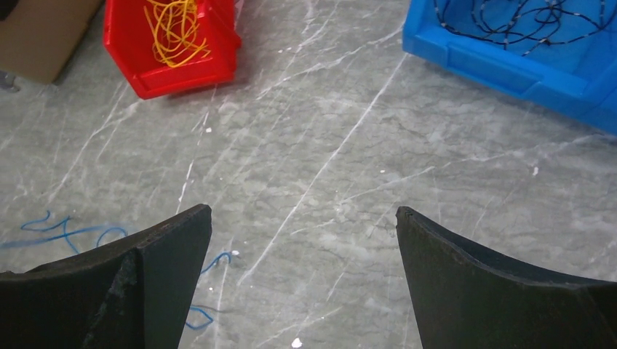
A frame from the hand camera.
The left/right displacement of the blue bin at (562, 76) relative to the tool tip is 18.5 centimeters to the right.
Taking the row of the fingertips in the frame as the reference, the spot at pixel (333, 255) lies below it.
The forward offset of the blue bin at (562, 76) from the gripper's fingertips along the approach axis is 11.8 centimeters.
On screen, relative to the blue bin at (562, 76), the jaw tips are lower.
